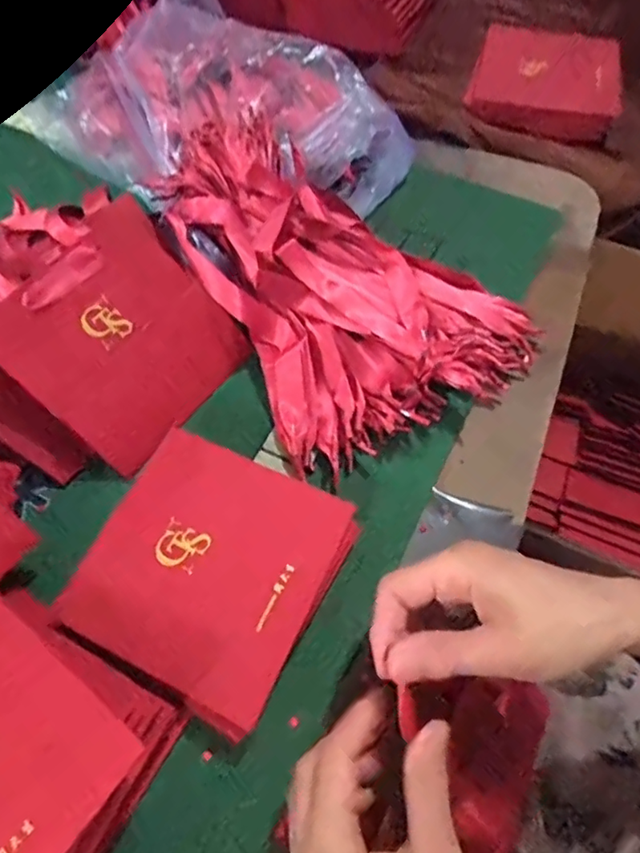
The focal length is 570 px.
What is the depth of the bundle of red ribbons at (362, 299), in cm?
46.2
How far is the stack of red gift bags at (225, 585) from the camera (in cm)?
35.6
